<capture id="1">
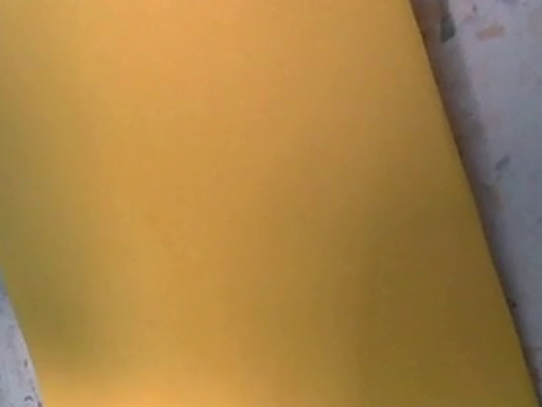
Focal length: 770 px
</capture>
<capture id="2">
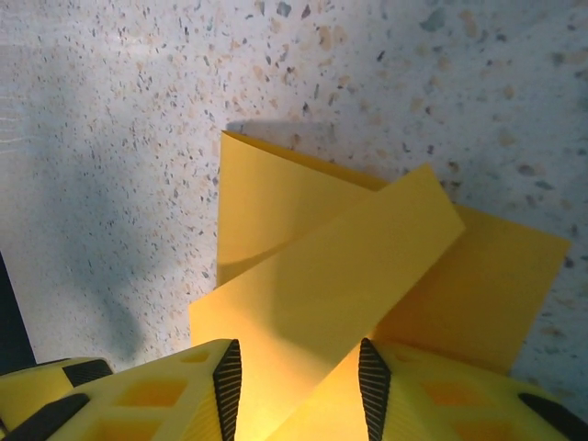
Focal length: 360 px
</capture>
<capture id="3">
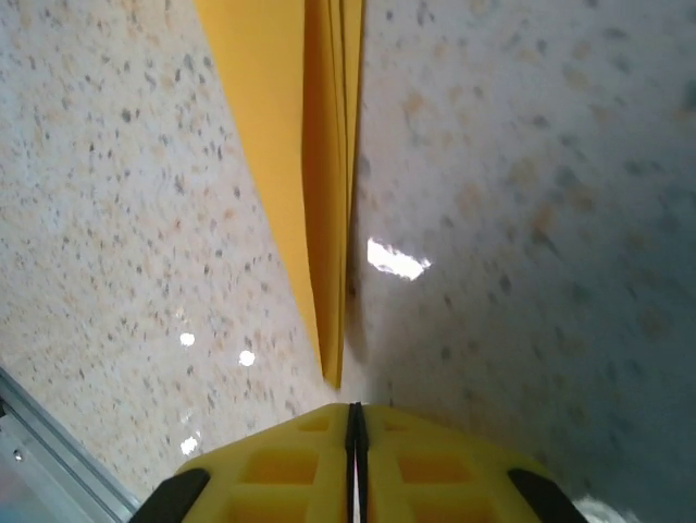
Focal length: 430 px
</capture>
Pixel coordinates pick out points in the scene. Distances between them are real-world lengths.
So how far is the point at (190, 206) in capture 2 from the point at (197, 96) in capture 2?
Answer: 4.2 cm
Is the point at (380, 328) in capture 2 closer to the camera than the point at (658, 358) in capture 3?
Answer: no
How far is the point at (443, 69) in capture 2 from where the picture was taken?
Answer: 6.9 cm
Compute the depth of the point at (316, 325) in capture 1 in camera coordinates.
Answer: 10.3 cm
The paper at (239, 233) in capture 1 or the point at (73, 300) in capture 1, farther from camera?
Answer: the point at (73, 300) in capture 1
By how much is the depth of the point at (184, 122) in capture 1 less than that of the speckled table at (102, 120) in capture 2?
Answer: 6.3 cm
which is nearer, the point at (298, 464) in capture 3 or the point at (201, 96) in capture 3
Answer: the point at (298, 464) in capture 3
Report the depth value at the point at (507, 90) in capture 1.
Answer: 8.3 cm
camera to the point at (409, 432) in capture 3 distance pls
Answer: 7.5 cm
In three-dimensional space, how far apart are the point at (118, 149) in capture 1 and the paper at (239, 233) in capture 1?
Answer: 2.9 cm
